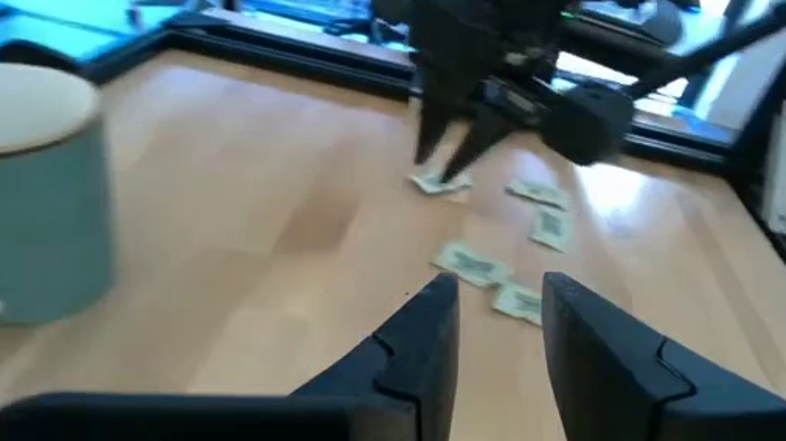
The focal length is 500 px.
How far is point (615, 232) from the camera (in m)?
0.49
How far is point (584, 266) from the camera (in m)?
0.43
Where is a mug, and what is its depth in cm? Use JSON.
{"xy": [24, 227], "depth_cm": 24.2}
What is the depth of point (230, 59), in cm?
61.8
